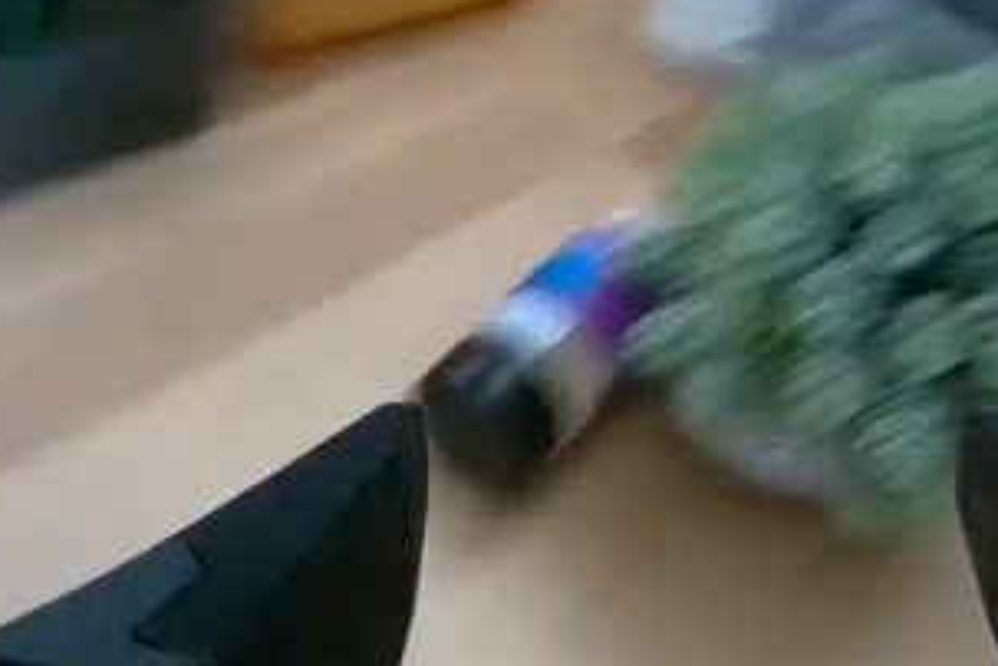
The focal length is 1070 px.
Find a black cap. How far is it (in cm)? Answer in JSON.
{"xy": [489, 413], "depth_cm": 30.8}
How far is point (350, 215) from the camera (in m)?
0.401
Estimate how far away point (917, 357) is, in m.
0.263
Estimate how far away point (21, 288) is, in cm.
33.7
